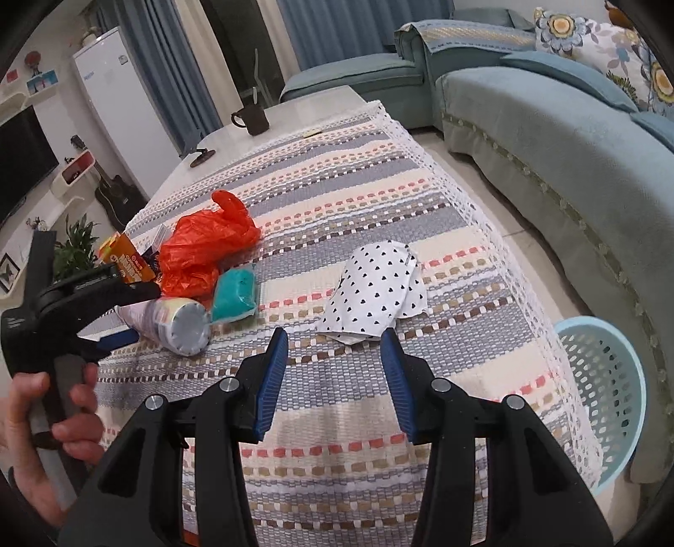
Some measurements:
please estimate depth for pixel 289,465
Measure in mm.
134 millimetres, roughly.
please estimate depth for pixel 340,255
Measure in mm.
244 millimetres, roughly.
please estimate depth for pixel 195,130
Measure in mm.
1874 millimetres, roughly.
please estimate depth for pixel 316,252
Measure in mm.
254 millimetres, roughly.
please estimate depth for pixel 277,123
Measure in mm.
689 millimetres, roughly.
